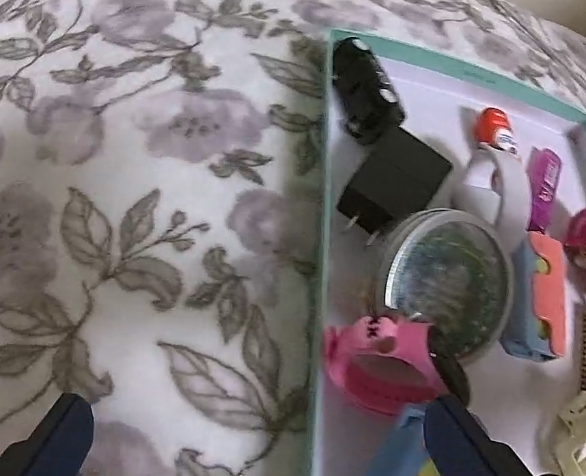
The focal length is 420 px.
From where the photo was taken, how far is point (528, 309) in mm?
194

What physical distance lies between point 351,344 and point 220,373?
0.06 metres

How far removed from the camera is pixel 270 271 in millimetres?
203

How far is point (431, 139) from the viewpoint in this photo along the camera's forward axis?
25.7cm

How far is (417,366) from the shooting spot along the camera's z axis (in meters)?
0.14

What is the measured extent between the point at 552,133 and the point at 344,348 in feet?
0.90

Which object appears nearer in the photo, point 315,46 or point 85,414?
point 85,414

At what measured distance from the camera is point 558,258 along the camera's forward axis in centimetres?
21.1

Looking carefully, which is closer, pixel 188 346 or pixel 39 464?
pixel 39 464

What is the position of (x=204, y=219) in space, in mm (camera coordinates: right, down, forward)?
(-45, -10, 210)

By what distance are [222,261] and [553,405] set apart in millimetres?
204

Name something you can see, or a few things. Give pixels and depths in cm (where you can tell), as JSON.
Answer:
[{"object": "pink watch", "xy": [378, 366]}, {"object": "teal tray", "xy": [319, 291], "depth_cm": 17.7}]

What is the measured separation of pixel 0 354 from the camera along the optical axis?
6.33 inches

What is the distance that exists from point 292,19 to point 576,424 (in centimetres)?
32.7

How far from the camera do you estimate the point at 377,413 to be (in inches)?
7.02

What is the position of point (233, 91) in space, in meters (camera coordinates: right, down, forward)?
(-0.035, -0.092, 0.250)

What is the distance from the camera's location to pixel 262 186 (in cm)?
22.3

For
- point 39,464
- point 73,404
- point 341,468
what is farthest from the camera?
point 341,468
